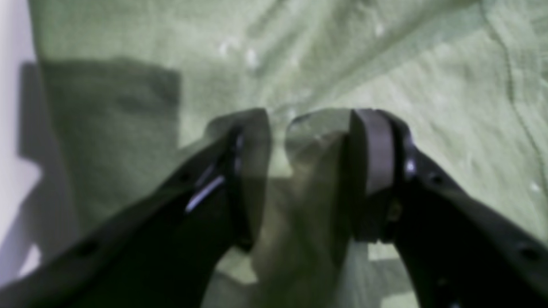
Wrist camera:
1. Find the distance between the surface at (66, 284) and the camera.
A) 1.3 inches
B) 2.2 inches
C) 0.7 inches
B
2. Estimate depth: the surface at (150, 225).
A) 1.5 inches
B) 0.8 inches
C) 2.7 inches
C
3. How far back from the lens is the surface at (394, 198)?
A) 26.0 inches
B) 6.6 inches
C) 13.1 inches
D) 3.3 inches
D
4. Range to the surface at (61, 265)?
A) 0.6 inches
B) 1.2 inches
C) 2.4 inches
C
